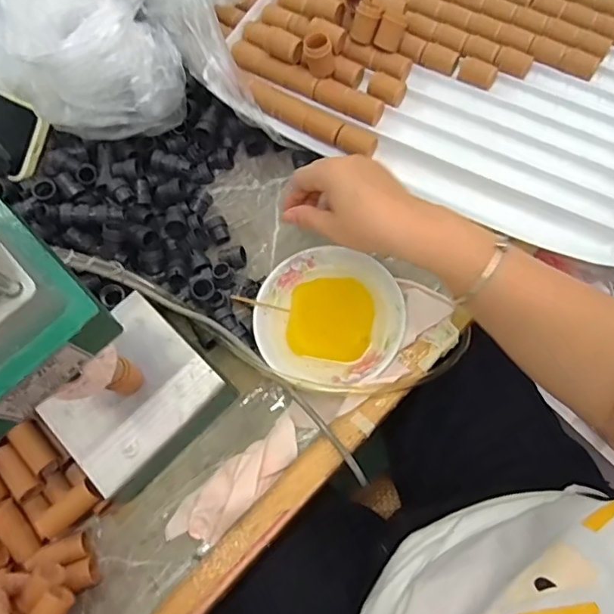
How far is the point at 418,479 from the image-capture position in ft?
1.973

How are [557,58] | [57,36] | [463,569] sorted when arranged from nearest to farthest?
1. [463,569]
2. [57,36]
3. [557,58]

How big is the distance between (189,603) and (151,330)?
8.31 inches

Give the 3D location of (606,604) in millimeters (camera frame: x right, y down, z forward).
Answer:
(130, 128, 228)

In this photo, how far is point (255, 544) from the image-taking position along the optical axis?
43.2cm

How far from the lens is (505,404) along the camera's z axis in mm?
572

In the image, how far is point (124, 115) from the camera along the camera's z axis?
0.469 metres

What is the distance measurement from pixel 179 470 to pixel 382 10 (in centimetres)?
46.7

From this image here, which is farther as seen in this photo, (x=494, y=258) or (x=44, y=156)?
(x=44, y=156)

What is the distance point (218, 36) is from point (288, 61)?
7.1 cm

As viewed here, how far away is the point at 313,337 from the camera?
18.95 inches

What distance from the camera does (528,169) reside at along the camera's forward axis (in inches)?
18.68

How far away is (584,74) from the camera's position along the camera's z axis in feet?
1.631

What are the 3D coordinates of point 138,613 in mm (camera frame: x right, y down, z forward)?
(-130, 239, 444)

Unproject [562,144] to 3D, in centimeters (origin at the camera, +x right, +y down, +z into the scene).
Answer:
(24.5, -15.6, 48.2)

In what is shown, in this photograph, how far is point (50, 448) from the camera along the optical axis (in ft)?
1.537

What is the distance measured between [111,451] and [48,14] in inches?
14.04

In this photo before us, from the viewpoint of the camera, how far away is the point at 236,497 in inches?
16.92

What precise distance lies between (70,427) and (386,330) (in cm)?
27.3

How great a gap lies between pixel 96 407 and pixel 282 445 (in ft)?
0.505

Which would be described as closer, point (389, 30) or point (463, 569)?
point (463, 569)

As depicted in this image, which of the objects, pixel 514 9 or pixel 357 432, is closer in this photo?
pixel 357 432

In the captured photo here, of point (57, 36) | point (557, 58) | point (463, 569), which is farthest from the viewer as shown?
point (557, 58)
